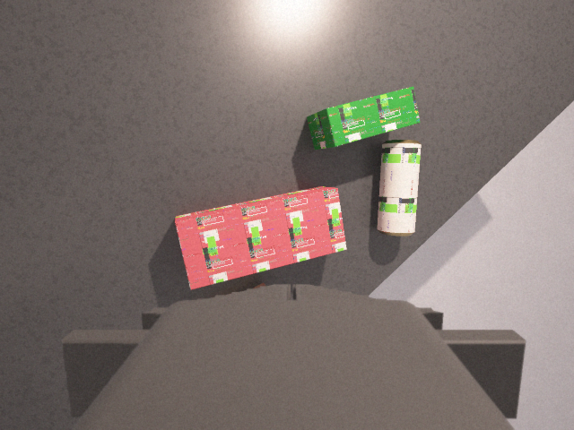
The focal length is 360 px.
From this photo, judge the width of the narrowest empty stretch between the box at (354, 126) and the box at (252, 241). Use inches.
2.1
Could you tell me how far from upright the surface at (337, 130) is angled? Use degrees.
89
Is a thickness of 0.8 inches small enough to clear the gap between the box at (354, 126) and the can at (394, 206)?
no
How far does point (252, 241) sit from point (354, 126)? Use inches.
7.4
